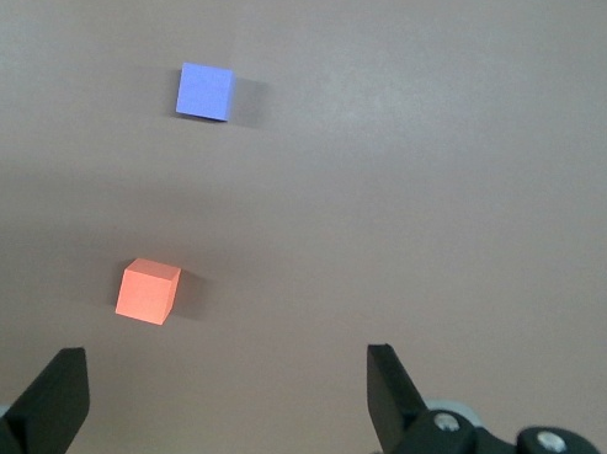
<question>Estimate the distance between the camera and the blue block. (Unit: centimeters)</question>
<answer>56.7</answer>
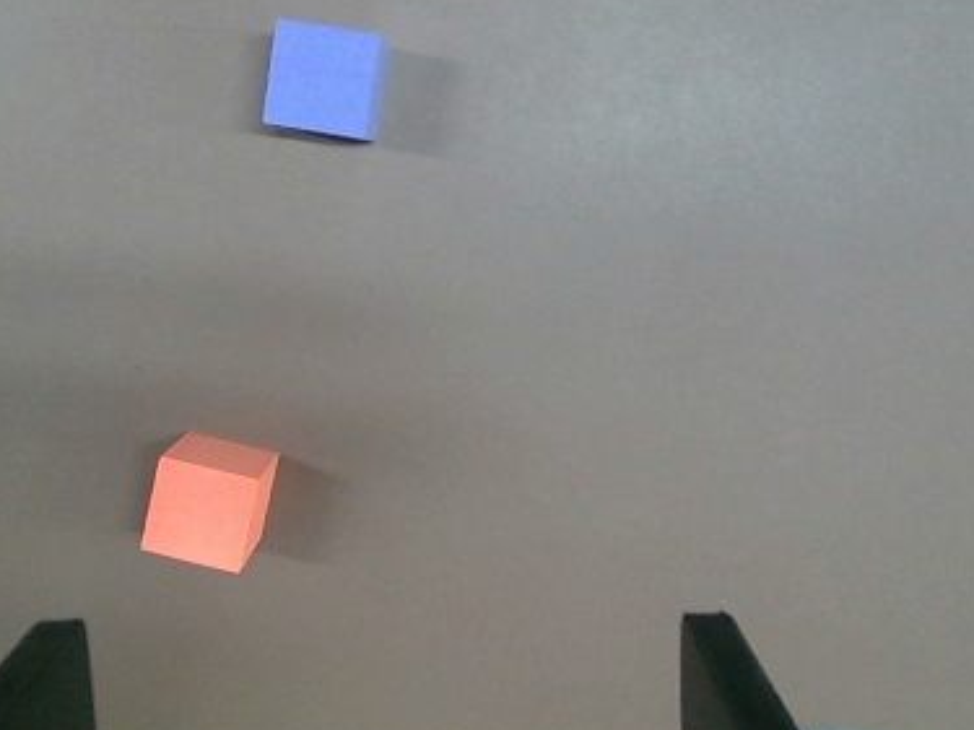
<question>Estimate the distance between the camera and the blue block. (Unit: centimeters)</question>
<answer>56.8</answer>
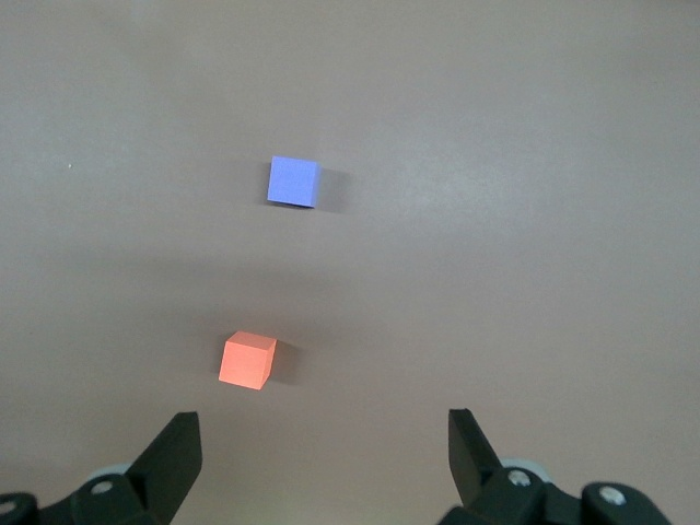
<question>Estimate the distance between the camera and the blue block. (Unit: centimeters)</question>
<answer>56.6</answer>
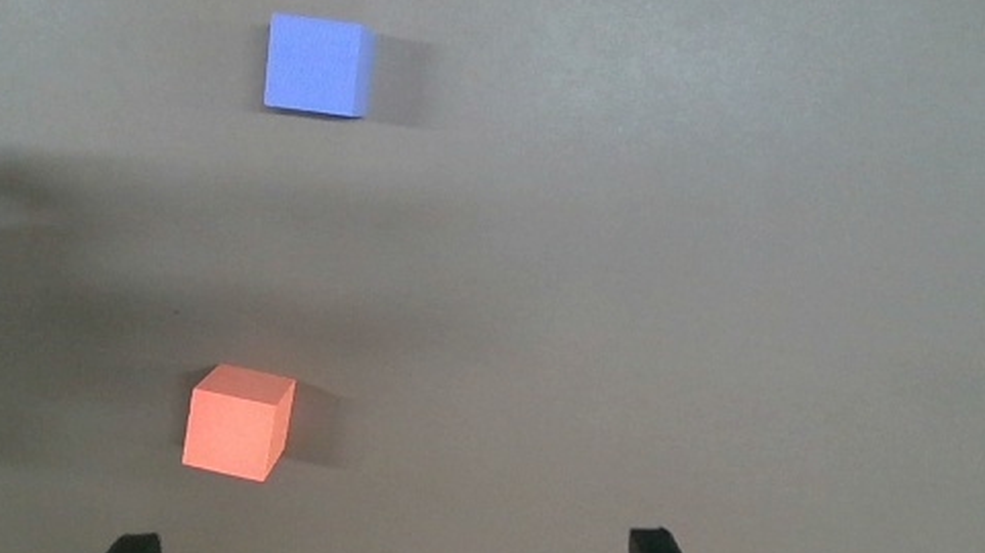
<question>Estimate the distance between the camera and the blue block at (318, 58). (Unit: centimeters)</question>
<answer>51.4</answer>
